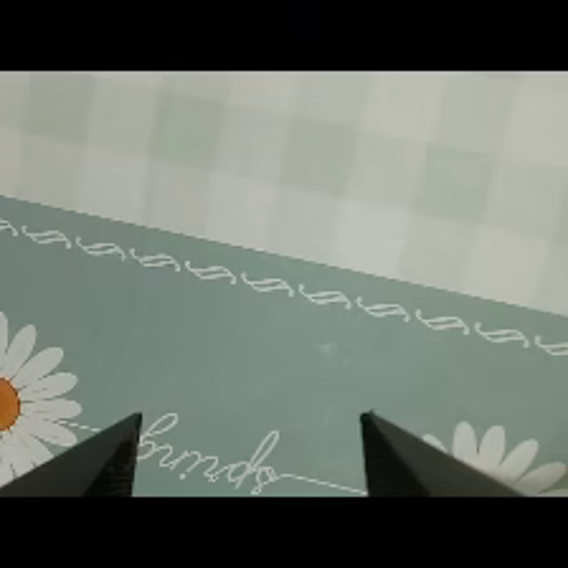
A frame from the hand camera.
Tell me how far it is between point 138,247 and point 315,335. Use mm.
125
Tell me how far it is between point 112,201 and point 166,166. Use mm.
40
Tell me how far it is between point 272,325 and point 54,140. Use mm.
178
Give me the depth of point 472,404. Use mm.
363
